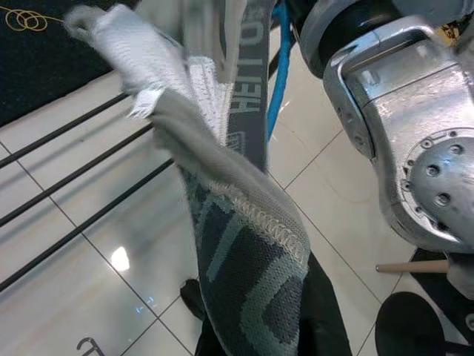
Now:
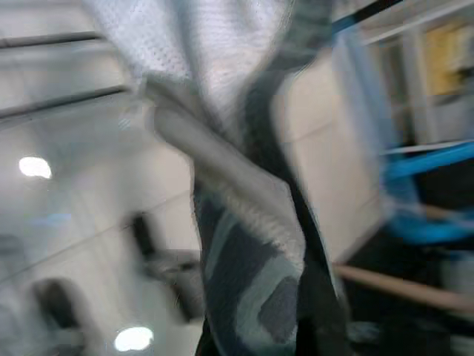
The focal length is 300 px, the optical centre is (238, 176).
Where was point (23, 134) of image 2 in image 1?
[66, 253]
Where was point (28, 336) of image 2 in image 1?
out of view
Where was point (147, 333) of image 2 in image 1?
out of view
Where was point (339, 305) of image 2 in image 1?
on the gripper
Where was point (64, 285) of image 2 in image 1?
out of view
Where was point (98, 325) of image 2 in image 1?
out of view
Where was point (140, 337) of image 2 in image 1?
out of view
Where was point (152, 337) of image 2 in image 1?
out of view
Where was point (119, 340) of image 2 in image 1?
out of view
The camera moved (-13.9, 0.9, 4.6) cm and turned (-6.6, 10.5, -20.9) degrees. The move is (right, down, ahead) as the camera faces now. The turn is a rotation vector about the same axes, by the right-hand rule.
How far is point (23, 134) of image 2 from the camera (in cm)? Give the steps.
Match in image 1: (66, 253)
Lens distortion: small
With the camera's turn undone = (66, 253) rotated by (6.6, -10.5, 20.9) degrees = (-26, 141)
Disparity in x = -26 - 23 = -49 px
Pixels from centre = -26 - 238 = -264 px
Depth = (focal length * move right - pixels from centre * move ahead) / disparity = (300 * (-13.9) - (-264) * 4.6) / (-49) = (-4170 - (-1214.4)) / (-49) = -2955.6 / (-49) = 60.3 cm
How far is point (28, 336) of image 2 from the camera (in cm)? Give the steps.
Match in image 1: out of view, so can't triangulate
Depth ≈ 59.5 cm
